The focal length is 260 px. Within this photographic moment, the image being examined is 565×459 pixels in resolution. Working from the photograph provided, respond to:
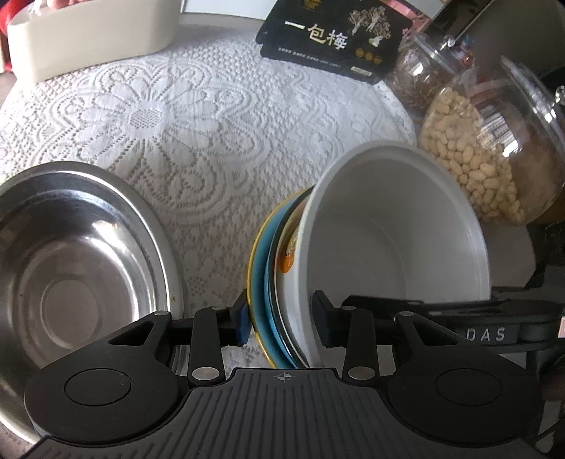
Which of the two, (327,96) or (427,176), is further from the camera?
(327,96)

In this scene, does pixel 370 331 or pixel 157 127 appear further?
pixel 157 127

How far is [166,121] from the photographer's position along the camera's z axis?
0.232m

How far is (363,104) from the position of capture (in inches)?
14.67

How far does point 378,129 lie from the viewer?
360 mm

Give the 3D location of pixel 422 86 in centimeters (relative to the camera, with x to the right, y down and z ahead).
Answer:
(25.6, -27.0, 38.4)

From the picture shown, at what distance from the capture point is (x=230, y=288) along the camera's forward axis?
0.196 meters

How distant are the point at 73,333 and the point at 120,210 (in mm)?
97

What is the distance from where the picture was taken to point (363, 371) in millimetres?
60

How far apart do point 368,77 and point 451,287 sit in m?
0.409

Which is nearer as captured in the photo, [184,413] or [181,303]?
[184,413]

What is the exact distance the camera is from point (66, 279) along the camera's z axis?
14.1cm

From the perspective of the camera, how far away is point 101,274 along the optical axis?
0.511 feet

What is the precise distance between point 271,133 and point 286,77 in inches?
5.17

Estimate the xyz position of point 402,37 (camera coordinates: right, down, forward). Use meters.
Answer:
(0.216, -0.355, 0.345)

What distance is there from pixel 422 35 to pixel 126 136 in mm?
524

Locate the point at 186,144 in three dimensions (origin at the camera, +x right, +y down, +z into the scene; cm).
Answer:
(-9.2, -8.4, 23.1)

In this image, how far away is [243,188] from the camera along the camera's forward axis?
0.236m

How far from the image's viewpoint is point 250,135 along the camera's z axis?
264mm

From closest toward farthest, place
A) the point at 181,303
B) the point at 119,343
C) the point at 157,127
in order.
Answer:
the point at 119,343 < the point at 181,303 < the point at 157,127

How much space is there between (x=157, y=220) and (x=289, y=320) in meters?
0.092

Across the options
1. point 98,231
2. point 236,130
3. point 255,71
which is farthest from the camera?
point 255,71

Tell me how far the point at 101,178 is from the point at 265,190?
147mm
